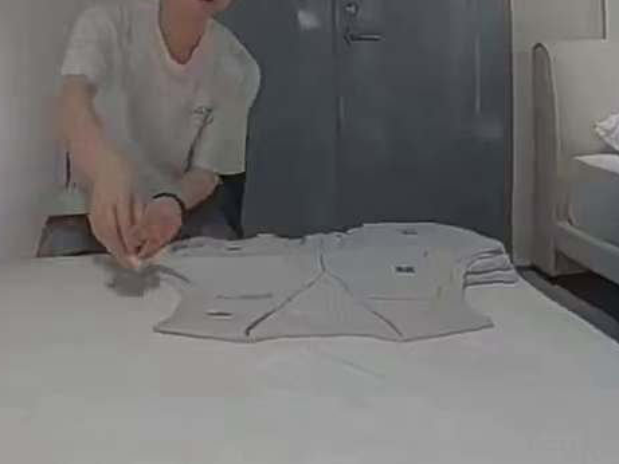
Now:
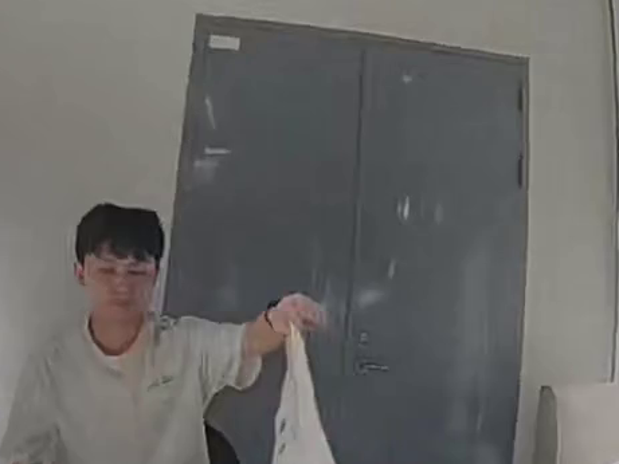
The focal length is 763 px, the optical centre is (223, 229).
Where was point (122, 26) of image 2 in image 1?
out of view
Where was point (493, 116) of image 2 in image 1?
out of view
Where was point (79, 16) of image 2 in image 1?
out of view
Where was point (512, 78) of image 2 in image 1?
out of view
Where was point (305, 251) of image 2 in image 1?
out of view
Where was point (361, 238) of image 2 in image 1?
out of view
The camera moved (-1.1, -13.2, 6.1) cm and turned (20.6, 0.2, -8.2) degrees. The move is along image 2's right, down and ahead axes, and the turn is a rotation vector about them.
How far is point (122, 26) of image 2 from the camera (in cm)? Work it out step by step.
Same point in image 1: out of view, so can't triangulate
Depth by eye ~ 308.3 cm
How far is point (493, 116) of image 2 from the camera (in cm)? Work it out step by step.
Same point in image 1: out of view, so can't triangulate
Depth by eye ~ 308.2 cm
